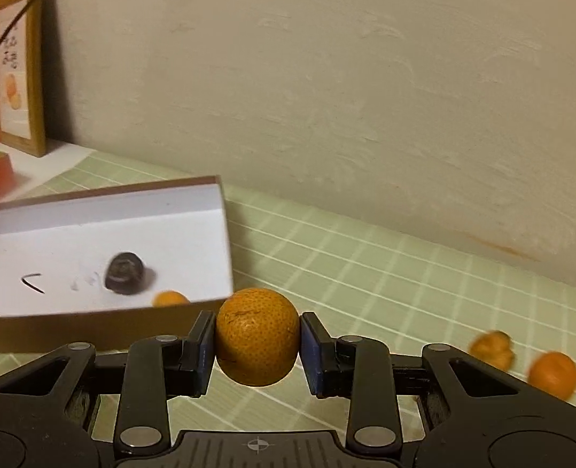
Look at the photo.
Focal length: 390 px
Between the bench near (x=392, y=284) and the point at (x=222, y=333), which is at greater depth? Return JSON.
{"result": "bench near (x=392, y=284)"}
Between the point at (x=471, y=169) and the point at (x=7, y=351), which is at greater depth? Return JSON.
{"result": "point at (x=471, y=169)"}
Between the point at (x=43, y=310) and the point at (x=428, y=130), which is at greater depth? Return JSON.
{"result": "point at (x=428, y=130)"}
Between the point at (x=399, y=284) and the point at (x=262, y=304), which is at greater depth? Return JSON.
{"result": "point at (x=399, y=284)"}
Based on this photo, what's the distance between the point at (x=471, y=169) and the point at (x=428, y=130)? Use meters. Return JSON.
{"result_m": 0.061}
